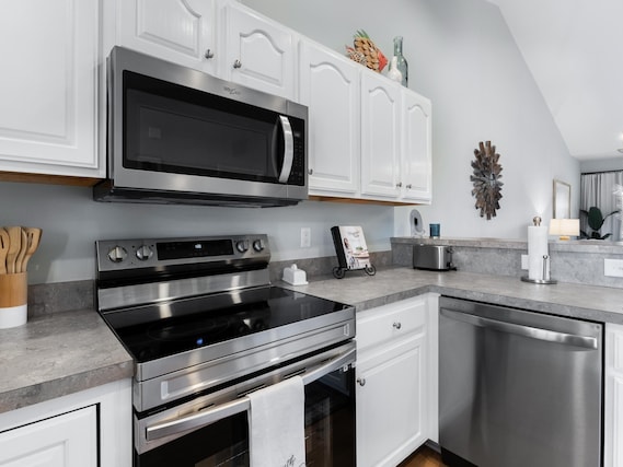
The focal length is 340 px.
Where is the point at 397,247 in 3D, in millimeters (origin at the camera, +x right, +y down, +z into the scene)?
(625, 104, 2522)

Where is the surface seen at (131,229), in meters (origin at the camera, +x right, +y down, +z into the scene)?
(-0.71, -0.02, 1.34)

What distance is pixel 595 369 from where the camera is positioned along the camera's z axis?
4.17 ft

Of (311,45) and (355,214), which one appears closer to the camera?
(311,45)

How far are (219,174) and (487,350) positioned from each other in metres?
1.35

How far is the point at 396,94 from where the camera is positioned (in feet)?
6.71

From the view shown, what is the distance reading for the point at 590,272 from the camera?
1.75 metres

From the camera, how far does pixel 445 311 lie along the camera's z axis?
169 centimetres

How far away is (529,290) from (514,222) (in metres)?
3.23

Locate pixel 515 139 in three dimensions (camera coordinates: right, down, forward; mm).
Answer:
(2605, -1208, 4517)

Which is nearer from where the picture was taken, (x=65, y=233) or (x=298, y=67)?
(x=65, y=233)

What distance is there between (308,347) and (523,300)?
0.94 meters

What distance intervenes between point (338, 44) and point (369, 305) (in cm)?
170

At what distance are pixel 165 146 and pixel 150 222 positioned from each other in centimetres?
43

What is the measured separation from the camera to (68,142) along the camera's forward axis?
940mm

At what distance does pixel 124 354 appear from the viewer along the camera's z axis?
2.63ft

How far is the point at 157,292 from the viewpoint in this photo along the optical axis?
1.30 metres

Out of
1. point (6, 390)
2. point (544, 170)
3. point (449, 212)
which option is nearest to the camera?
point (6, 390)

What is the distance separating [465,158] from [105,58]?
3269mm

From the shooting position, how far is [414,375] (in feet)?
5.42

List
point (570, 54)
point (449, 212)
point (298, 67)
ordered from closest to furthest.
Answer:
point (298, 67) → point (449, 212) → point (570, 54)

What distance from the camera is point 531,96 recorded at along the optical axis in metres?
5.08

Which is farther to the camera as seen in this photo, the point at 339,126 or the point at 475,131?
the point at 475,131
